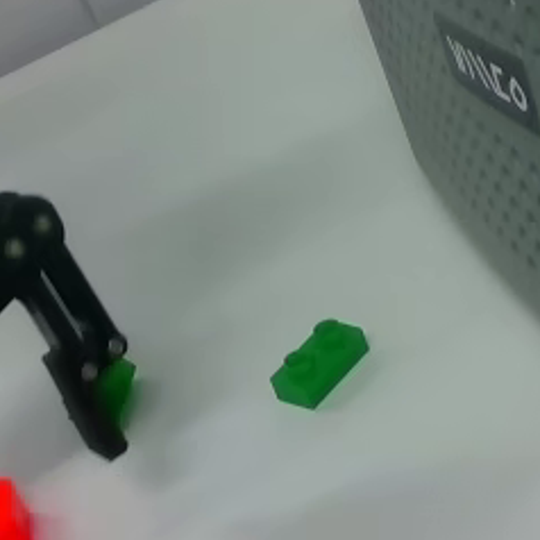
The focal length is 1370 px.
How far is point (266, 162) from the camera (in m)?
0.580
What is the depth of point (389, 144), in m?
0.556
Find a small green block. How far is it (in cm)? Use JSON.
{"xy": [323, 361], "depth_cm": 43.9}
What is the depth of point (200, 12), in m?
0.742
